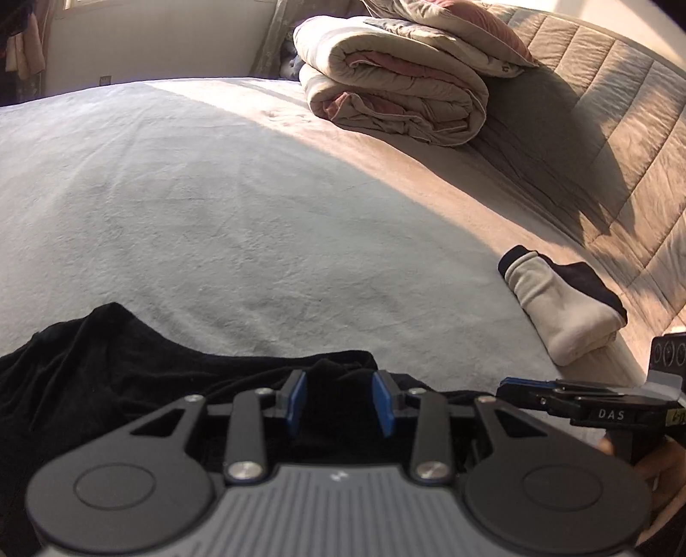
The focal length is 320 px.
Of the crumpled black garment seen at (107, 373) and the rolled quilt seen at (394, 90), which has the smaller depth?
That's the crumpled black garment.

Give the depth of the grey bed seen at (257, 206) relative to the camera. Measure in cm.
34.5cm.

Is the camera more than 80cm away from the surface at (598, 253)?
No.

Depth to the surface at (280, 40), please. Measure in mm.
I'd say 1347mm.

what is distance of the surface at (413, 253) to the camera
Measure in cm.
About 35.7cm.

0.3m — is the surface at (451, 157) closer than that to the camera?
No.

